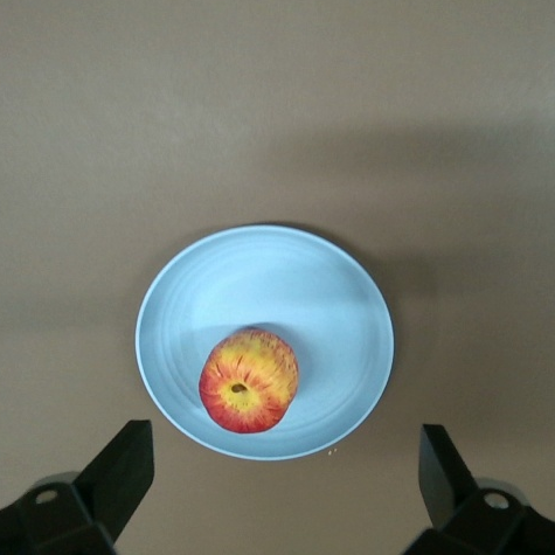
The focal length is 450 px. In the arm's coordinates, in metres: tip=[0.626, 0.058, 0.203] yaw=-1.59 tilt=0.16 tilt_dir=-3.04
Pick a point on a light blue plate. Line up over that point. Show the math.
Light blue plate: at (279, 279)
Where the gripper would land: (297, 295)
Error right in the image ≈ -0.013 m
Error up in the image ≈ 0.013 m
Image right, in the arm's axes = (cos(yaw), sin(yaw)) = (cos(-1.59), sin(-1.59)) = (-0.019, -1.000)
Image up, in the arm's axes = (-sin(yaw), cos(yaw)) = (1.000, -0.019)
Move = error right × image right + error up × image up = -0.013 × (-0.019, -1.000) + 0.013 × (1.000, -0.019) = (0.013, 0.013) m
Goal = tip + move = (0.626, 0.058) + (0.013, 0.013) = (0.639, 0.071) m
Distance to move = √(0.013² + 0.013²) = 0.018 m
Lined up before moving (within 0.02 m)? 0.018 < 0.02, so yes
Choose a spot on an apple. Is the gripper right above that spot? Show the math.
Apple: at (248, 384)
Where the gripper would land: (297, 295)
Error right in the image ≈ -0.035 m
Error up in the image ≈ -0.048 m
Image right, in the arm's axes = (cos(yaw), sin(yaw)) = (cos(-1.59), sin(-1.59)) = (-0.019, -1.000)
Image up, in the arm's axes = (-sin(yaw), cos(yaw)) = (1.000, -0.019)
Move = error right × image right + error up × image up = -0.035 × (-0.019, -1.000) + (-0.048) × (1.000, -0.019) = (-0.047, 0.036) m
Goal = tip + move = (0.626, 0.058) + (-0.047, 0.036) = (0.579, 0.094) m
Distance to move = √((-0.047)² + 0.036²) = 0.059 m
Lined up (within 0.02 m)? 0.059 ≥ 0.02, so no
